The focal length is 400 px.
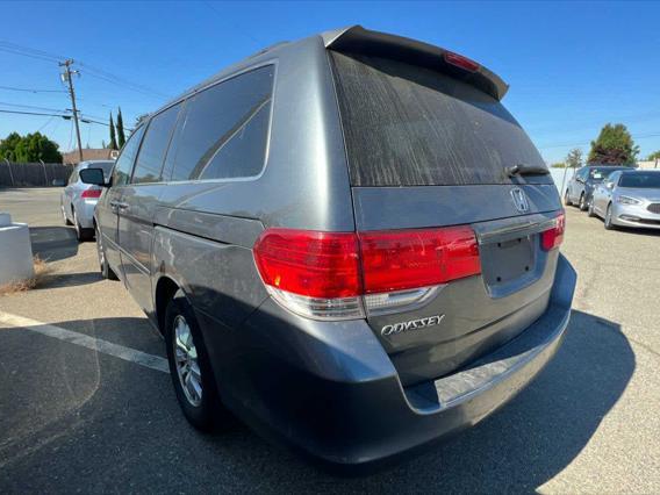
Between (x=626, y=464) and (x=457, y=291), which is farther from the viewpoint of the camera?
(x=626, y=464)

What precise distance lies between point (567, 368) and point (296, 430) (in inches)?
97.2

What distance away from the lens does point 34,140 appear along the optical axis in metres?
43.0

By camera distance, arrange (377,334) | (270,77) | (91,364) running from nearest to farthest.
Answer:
(377,334), (270,77), (91,364)

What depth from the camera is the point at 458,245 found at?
1.50 meters

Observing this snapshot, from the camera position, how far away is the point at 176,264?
7.00 feet

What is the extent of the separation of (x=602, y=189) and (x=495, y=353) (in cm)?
1124

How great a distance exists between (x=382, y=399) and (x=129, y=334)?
2986 mm

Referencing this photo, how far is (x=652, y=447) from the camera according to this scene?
7.15 ft

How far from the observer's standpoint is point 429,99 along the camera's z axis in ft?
6.02

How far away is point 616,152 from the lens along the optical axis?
5354 cm

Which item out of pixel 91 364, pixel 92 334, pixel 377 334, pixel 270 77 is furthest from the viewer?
pixel 92 334

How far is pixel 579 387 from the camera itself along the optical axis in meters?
2.75

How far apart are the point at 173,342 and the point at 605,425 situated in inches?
103

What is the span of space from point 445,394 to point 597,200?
472 inches

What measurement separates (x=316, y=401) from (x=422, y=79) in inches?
58.4

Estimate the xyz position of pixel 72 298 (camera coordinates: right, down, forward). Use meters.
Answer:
(-2.97, 0.58, 4.57)

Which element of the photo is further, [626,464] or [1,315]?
[1,315]

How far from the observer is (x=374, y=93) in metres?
1.63

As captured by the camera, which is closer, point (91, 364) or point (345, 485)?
point (345, 485)

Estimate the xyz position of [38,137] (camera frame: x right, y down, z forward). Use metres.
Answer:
(-31.90, -12.04, 43.38)

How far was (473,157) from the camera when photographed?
1.81 metres

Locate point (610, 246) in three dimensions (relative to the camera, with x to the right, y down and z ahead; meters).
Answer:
(5.38, -0.01, 7.72)
